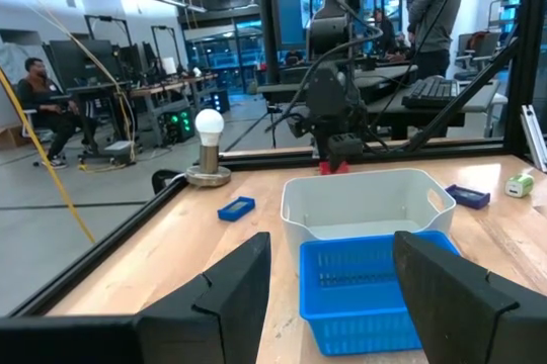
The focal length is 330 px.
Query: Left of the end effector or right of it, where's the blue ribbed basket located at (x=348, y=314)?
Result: right
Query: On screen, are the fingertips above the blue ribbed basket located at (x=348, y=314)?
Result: yes
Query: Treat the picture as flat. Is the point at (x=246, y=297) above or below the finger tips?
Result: below
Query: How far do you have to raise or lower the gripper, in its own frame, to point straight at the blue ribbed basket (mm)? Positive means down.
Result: 123
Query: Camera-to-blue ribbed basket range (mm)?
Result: 250
